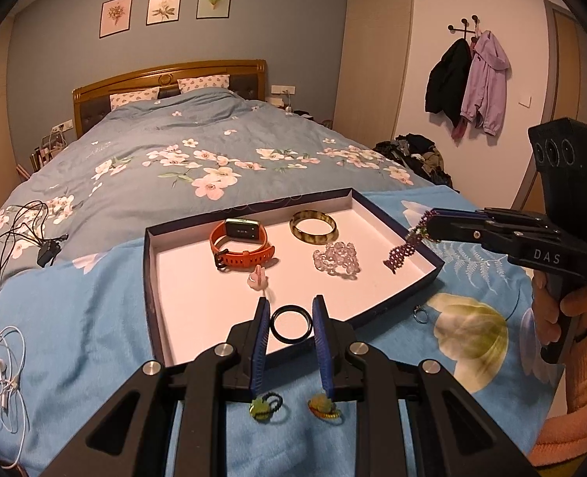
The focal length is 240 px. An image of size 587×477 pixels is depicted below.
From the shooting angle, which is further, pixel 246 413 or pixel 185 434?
pixel 246 413

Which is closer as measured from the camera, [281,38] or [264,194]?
[264,194]

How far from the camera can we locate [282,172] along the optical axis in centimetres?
64.2

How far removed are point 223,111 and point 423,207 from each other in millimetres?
1492

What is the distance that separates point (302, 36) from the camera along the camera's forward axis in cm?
177.0

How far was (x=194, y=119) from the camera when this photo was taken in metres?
1.249

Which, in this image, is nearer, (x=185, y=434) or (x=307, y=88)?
(x=185, y=434)

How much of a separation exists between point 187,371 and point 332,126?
2.908 meters

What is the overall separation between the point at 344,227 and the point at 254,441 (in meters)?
0.278

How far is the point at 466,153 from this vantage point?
128.2 cm

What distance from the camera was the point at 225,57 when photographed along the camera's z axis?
1.657m

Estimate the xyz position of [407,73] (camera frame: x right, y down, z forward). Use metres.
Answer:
(0.949, -1.364, 1.478)

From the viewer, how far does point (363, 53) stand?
178.3 centimetres

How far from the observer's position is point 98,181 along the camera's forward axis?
1.721 feet

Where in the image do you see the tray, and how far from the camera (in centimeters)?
[369, 204], 34.0 centimeters

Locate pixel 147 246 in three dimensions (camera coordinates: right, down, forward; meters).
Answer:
(-0.158, 0.008, 0.227)

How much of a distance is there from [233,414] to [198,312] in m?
0.100

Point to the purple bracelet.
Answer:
(405, 247)

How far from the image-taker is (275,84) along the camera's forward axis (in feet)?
6.642

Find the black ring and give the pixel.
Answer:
[290, 324]
